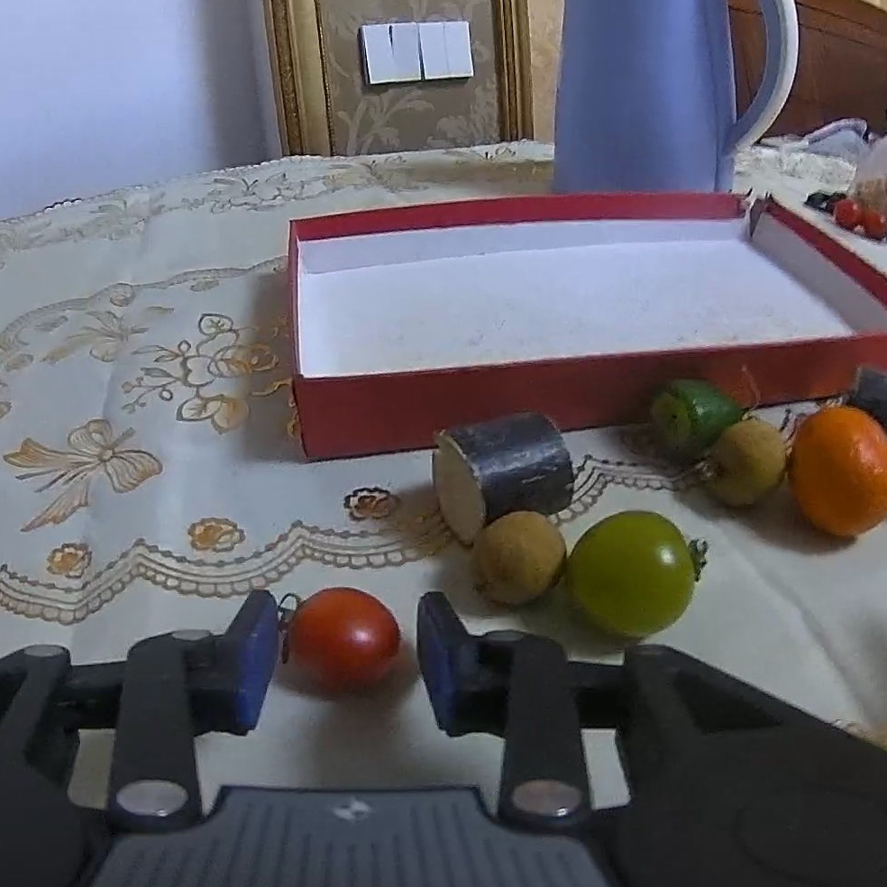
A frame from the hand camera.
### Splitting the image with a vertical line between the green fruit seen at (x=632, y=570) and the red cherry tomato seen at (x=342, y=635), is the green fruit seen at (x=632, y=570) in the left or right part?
right

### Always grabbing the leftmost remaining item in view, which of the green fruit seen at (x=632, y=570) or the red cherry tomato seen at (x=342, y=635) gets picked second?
the green fruit

